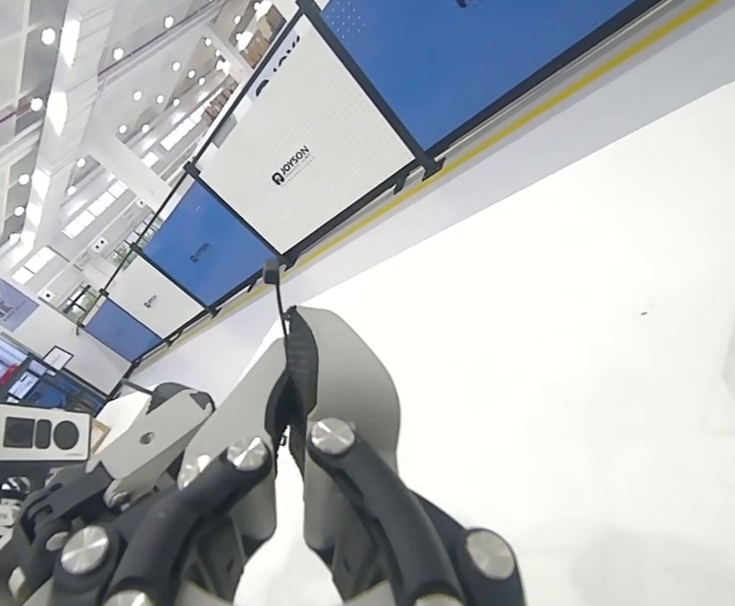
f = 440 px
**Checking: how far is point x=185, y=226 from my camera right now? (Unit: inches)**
126.4 in

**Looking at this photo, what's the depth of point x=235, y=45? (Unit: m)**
6.425 m

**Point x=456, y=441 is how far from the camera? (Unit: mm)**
298 mm

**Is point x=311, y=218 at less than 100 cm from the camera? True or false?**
false

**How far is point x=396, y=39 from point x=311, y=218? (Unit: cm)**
114.5 cm

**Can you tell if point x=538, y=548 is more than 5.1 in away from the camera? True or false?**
true

